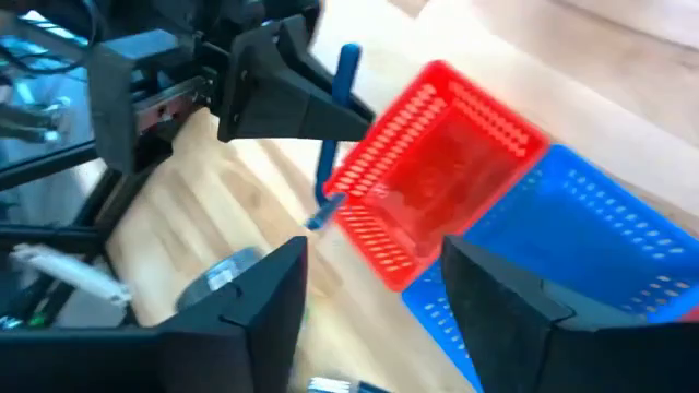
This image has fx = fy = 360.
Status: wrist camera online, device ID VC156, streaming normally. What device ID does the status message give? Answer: The device ID is VC156.
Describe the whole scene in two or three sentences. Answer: A red basket and a blue basket with perforated sides sit next to each other on a light wooden surface. At the upper left, a black robot gripper holds a thin blue-handled object near the red basket. Two dark jaws reach in from the bottom edge, and some blurry items lie on the left side and at the bottom.
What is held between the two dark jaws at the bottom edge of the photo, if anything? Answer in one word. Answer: Nothing
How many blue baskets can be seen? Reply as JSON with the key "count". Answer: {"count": 1}
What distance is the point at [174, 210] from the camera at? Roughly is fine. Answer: 490 millimetres
